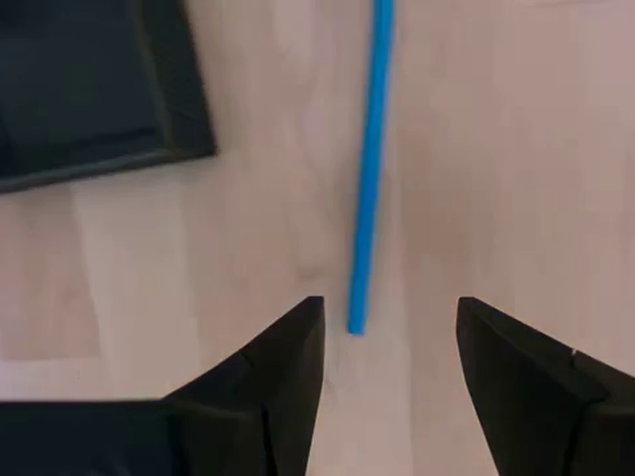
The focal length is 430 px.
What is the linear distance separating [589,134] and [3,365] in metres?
0.293

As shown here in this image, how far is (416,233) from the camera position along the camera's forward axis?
0.621ft

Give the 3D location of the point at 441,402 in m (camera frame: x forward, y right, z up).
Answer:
(0.202, 0.060, -0.080)

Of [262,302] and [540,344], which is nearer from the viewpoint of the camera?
[540,344]

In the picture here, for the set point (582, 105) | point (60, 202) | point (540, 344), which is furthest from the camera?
point (60, 202)

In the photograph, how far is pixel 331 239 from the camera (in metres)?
0.193

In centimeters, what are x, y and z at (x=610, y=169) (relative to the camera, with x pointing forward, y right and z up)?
(17.8, 12.9, 3.0)

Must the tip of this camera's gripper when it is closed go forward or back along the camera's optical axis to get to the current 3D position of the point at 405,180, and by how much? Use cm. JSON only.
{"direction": "forward", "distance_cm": 7.8}

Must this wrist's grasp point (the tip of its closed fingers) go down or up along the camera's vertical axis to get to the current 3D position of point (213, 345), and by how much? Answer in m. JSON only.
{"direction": "down", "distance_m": 0.032}

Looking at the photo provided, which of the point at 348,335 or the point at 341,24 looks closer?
the point at 341,24

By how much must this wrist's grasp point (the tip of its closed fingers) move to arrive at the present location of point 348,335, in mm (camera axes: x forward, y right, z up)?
(92, -3, -27)

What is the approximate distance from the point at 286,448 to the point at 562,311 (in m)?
0.171

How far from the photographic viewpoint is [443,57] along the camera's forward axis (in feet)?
0.577

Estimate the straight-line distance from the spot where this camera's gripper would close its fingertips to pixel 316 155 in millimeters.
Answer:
98

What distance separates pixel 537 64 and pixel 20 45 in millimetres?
219

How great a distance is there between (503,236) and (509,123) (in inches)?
1.94

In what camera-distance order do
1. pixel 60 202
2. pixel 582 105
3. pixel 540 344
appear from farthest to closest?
pixel 60 202
pixel 582 105
pixel 540 344

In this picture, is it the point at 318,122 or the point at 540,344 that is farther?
the point at 318,122

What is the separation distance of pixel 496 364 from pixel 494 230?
0.120 metres

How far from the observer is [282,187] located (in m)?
0.190

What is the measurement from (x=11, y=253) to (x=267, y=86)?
0.464ft

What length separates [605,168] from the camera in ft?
0.584

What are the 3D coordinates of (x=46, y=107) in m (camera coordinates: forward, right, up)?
(0.191, -0.116, 0.056)

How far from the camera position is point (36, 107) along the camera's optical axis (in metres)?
0.192

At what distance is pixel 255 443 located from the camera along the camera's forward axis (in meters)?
0.054

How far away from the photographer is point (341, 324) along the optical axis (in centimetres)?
19.9

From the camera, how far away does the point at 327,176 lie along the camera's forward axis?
18.8 cm
